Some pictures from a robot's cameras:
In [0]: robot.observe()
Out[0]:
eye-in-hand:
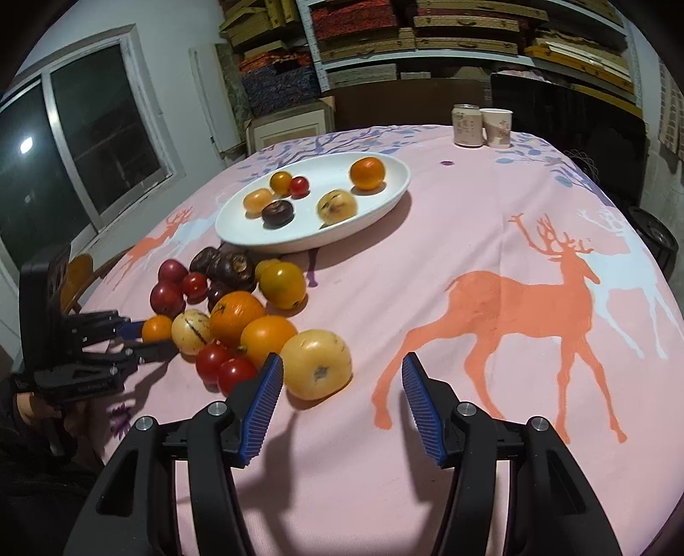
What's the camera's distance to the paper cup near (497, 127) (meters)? It's roughly 0.395 m from the lens.
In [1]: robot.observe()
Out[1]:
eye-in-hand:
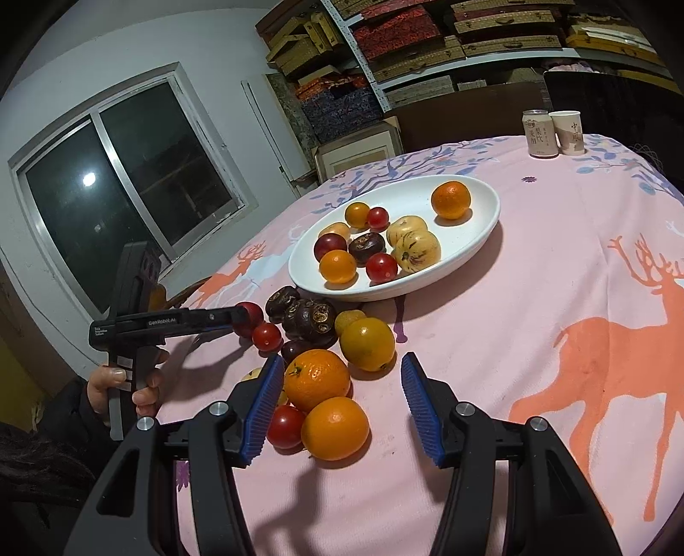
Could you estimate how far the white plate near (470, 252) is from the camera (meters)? Roughly 0.197 m.
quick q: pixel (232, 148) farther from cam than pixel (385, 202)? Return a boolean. True
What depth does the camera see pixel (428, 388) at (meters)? That's 0.089 m.
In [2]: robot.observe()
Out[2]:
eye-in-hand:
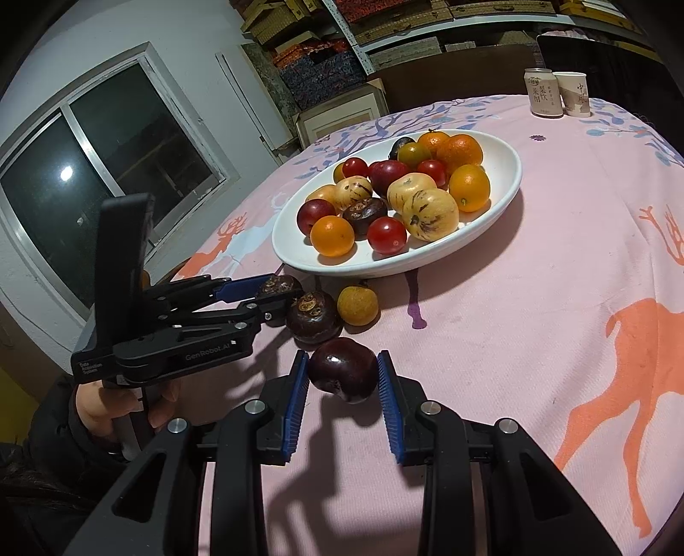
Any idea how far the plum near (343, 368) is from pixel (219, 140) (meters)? My estimate is 1.577 m.
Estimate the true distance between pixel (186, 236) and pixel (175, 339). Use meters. Straight line: 1.326 m.
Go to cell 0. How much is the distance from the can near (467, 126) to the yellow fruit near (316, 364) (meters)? The distance is about 0.535 m.
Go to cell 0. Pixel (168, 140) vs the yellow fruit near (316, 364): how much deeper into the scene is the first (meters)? Estimated 0.940 m.
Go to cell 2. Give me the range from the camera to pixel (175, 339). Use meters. 0.118 m.
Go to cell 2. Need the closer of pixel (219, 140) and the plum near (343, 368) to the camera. The plum near (343, 368) sits closer.
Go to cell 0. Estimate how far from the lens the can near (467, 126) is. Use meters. That's 0.415 m.
